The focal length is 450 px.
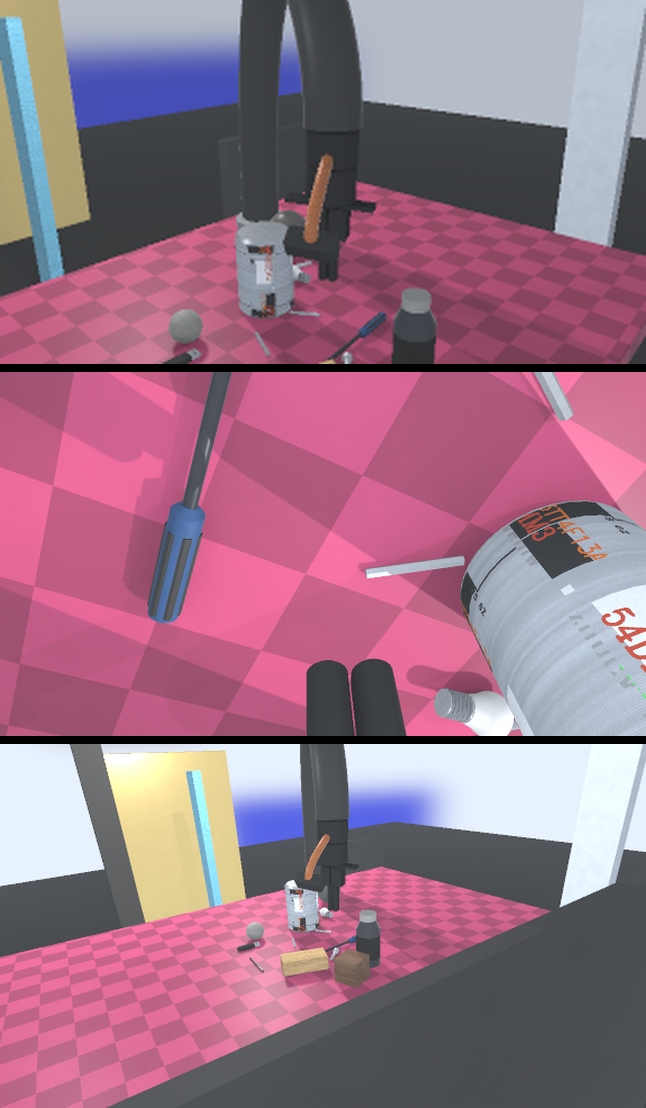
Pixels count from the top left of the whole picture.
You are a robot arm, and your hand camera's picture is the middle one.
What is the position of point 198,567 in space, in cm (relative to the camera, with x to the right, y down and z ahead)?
(-4.8, 0.5, 17.6)

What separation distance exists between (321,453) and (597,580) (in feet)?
0.309

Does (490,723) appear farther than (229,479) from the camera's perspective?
Yes

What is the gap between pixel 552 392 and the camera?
143mm

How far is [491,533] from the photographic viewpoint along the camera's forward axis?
0.582ft

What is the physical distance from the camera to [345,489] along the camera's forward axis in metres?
0.162

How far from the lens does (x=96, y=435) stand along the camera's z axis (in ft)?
0.474

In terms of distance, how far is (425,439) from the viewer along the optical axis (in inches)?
6.04

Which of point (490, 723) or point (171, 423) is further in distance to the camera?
point (490, 723)

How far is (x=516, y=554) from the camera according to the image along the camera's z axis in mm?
158

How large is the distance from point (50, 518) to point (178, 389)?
68mm

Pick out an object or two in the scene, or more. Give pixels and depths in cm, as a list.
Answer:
- can (564, 619): 13.1 cm
- screwdriver (186, 517): 15.1 cm
- bulb (476, 711): 21.5 cm

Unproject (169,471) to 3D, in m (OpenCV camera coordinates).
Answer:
(-0.052, -0.028, 0.153)

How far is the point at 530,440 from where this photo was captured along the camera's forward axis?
156 millimetres

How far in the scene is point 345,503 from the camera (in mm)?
165

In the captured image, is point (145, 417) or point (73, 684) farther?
point (73, 684)

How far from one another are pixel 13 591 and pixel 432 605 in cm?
17.1

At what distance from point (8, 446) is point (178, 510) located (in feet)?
0.185
